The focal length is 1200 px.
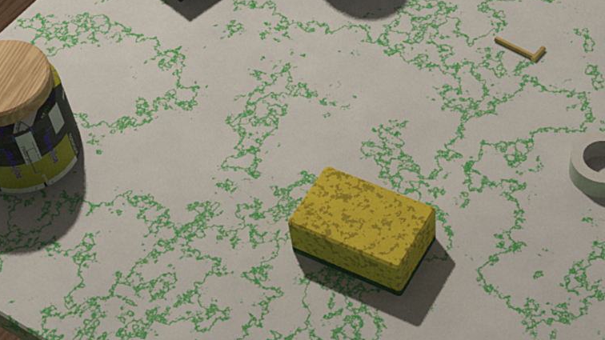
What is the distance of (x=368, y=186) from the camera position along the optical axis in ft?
2.926

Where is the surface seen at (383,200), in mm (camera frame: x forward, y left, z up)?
(882, -60, -22)

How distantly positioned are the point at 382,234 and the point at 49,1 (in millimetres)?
431

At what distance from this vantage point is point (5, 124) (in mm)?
903

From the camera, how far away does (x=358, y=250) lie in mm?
857

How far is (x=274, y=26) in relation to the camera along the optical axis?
106.1 centimetres

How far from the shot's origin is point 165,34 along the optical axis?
3.503ft

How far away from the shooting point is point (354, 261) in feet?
2.849

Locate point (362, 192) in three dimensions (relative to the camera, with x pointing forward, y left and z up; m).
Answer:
(0.889, -0.044, -0.017)

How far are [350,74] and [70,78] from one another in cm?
24.4

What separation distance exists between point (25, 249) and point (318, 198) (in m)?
0.235

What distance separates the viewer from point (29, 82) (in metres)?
0.911

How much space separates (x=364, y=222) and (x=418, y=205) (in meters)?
0.042

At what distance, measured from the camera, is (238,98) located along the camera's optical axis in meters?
1.012

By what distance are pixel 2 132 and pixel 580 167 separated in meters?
0.438

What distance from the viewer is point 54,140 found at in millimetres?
939

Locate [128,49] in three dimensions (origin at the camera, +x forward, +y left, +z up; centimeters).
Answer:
(106.0, 15.3, 10.6)
